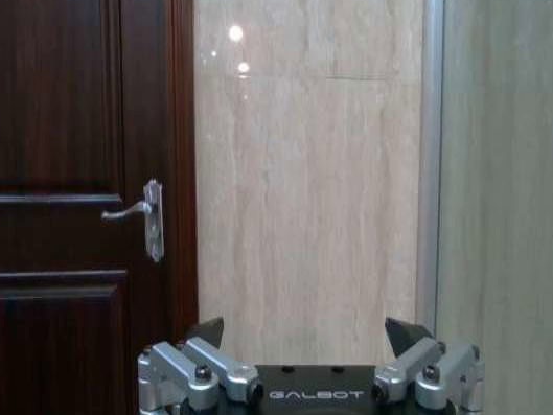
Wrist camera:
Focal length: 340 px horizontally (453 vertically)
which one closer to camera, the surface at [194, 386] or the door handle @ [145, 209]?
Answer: The surface at [194, 386].
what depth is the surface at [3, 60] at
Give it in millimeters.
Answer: 804 millimeters.
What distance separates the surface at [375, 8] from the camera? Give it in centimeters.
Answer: 76.2 centimeters.
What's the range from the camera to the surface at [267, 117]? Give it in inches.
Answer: 29.7 inches.
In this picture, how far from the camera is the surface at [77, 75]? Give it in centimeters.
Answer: 81.5 centimeters.
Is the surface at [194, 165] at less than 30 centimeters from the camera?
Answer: Nope.
